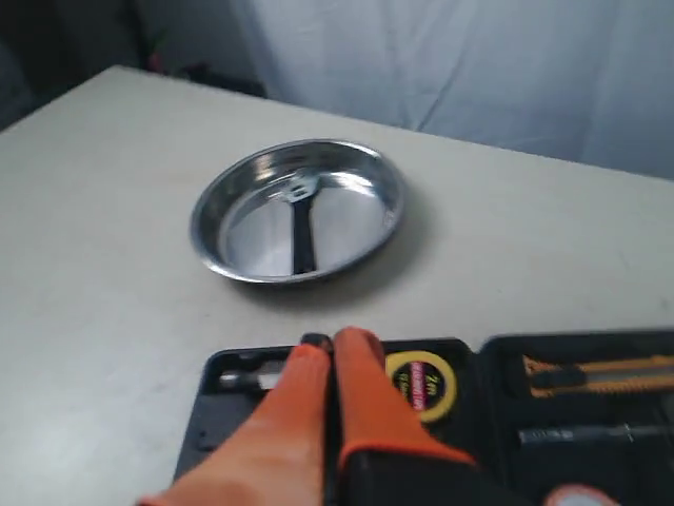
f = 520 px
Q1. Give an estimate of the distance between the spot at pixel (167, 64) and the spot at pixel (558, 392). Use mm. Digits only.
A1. 982

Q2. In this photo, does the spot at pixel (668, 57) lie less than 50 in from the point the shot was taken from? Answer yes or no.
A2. yes

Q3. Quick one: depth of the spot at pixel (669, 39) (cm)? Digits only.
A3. 53.4

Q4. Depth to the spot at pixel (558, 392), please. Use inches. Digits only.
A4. 14.3

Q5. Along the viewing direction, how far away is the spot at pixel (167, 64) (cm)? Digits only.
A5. 107.5

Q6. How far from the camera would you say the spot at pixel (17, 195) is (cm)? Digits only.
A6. 76.4

